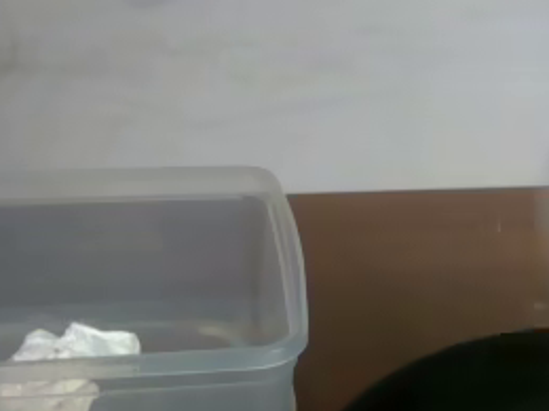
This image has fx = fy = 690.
How far into the scene is the spot at pixel (188,388), counting from the camera? Report lengths in m. Tell me briefly.
The spot at pixel (188,388) sits about 0.238 m away.
is the spot at pixel (39,104) further away than 0.4 m from cam
Yes
Say how far the spot at pixel (39,104) is from the spot at pixel (376,22). Report lengths in m. Tell me briefly.
Just about 0.288 m.
Work out how far the spot at pixel (74,102) is from the camera's viewpoint. Report lengths in m. Tell me briefly.
Its depth is about 0.588 m.
Checking: how far is the spot at pixel (507,230) from my camera right now? Report lengths in m. Tell me briefly.
The spot at pixel (507,230) sits about 0.567 m away.
what is distance of the spot at pixel (376,112) to the camera
Report lengths in m. Tell me briefly.
It's roughly 0.613 m from the lens.
